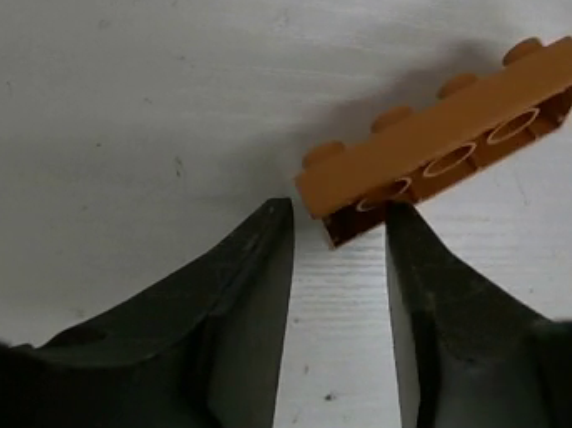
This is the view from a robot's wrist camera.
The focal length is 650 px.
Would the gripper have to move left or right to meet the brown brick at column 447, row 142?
right
